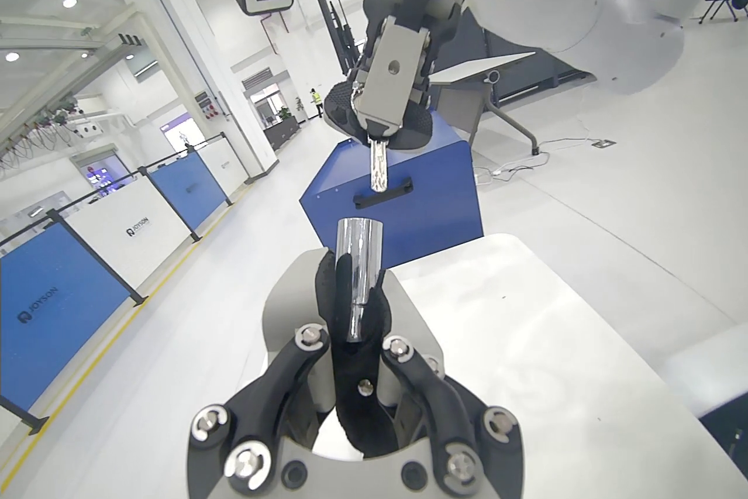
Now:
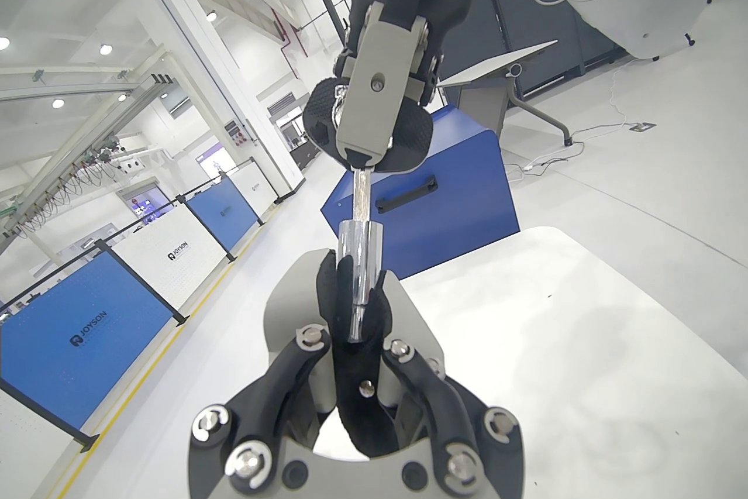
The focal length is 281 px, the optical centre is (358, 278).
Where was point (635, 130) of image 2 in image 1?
[596, 146]
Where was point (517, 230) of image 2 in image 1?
[481, 234]
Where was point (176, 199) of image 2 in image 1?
[138, 171]
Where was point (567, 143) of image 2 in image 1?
[534, 152]
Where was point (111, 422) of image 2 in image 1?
[62, 404]
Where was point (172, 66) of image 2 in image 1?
[141, 28]
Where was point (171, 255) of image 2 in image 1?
[129, 231]
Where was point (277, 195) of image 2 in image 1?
[248, 174]
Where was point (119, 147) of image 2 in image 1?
[77, 109]
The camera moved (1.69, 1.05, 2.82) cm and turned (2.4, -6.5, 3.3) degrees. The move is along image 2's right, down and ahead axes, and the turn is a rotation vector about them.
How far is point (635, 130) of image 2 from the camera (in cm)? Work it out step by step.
In image 1: (596, 146)
Lens distortion: too large to triangulate
Depth by eye: about 179.2 cm
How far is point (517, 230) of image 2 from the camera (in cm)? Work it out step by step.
In image 1: (481, 234)
Lens distortion: small
Corrected for the turn = (481, 234) rotated by (-2.4, 6.5, -3.3) degrees = (518, 235)
Parallax in y = 235 - 230 = 5 px, too small to triangulate
Depth by eye: about 63.3 cm
